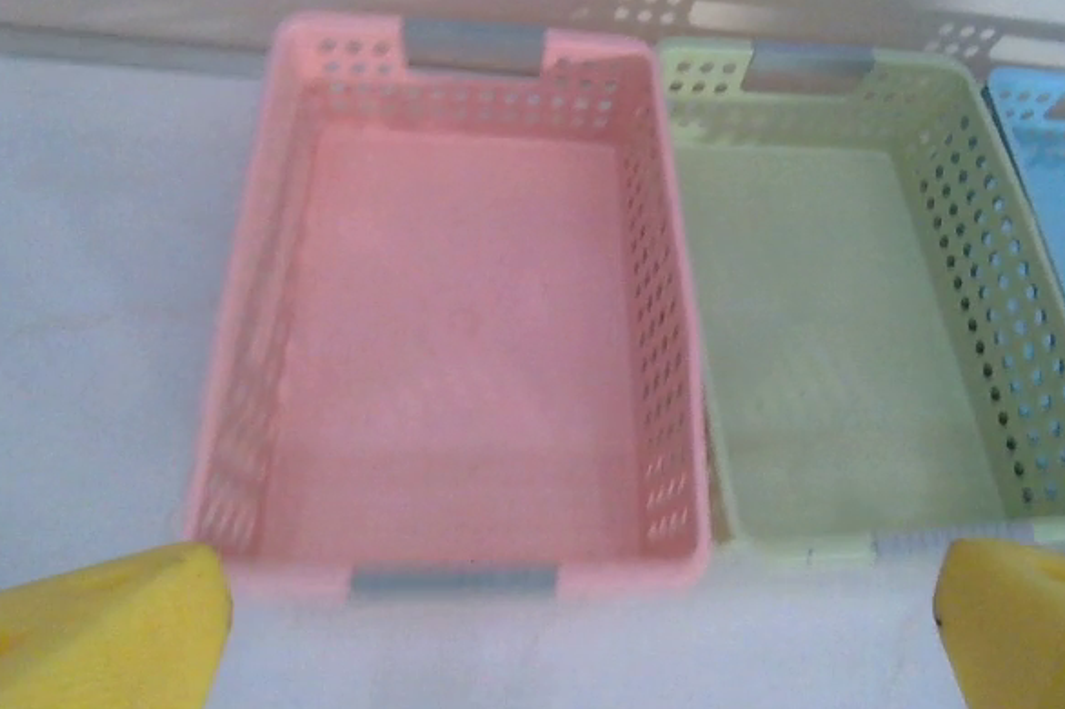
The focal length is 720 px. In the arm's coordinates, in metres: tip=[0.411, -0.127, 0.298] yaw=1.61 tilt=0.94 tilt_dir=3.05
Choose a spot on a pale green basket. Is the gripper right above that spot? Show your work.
Pale green basket: at (902, 393)
Spot straight below the gripper: (480, 651)
Offset right in the image ≈ 0.246 m
Offset up in the image ≈ 0.139 m
Image right, in the arm's axes = (cos(yaw), sin(yaw)) = (cos(1.61), sin(1.61)) = (-0.039, 0.999)
Image up, in the arm's axes = (-sin(yaw), cos(yaw)) = (-0.999, -0.039)
Move = offset right · image right + offset up · image up = 0.246 · (-0.039, 0.999) + 0.139 · (-0.999, -0.039) = (-0.148, 0.240) m
Goal = tip + move = (0.411, -0.127) + (-0.148, 0.240) = (0.263, 0.113) m
Length of the move = √((-0.148)² + 0.240²) = 0.282 m
Lined up (within 0.02 m)? 0.282 ≥ 0.02, so no
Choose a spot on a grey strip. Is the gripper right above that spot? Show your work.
Grey strip: at (526, 580)
Spot straight below the gripper: (480, 651)
Offset right in the image ≈ 0.013 m
Offset up in the image ≈ 0.023 m
Image right, in the arm's axes = (cos(yaw), sin(yaw)) = (cos(1.61), sin(1.61)) = (-0.039, 0.999)
Image up, in the arm's axes = (-sin(yaw), cos(yaw)) = (-0.999, -0.039)
Move = offset right · image right + offset up · image up = 0.013 · (-0.039, 0.999) + 0.023 · (-0.999, -0.039) = (-0.023, 0.012) m
Goal = tip + move = (0.411, -0.127) + (-0.023, 0.012) = (0.388, -0.115) m
Length of the move = √((-0.023)² + 0.012²) = 0.026 m
Lined up (within 0.02 m)? 0.026 ≥ 0.02, so no
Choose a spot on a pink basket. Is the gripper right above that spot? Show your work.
Pink basket: at (453, 402)
Spot straight below the gripper: (480, 651)
Offset right in the image ≈ -0.021 m
Offset up in the image ≈ 0.122 m
Image right, in the arm's axes = (cos(yaw), sin(yaw)) = (cos(1.61), sin(1.61)) = (-0.039, 0.999)
Image up, in the arm's axes = (-sin(yaw), cos(yaw)) = (-0.999, -0.039)
Move = offset right · image right + offset up · image up = -0.021 · (-0.039, 0.999) + 0.122 · (-0.999, -0.039) = (-0.121, -0.026) m
Goal = tip + move = (0.411, -0.127) + (-0.121, -0.026) = (0.290, -0.153) m
Length of the move = √((-0.121)² + (-0.026)²) = 0.124 m
Lined up (within 0.02 m)? 0.124 ≥ 0.02, so no
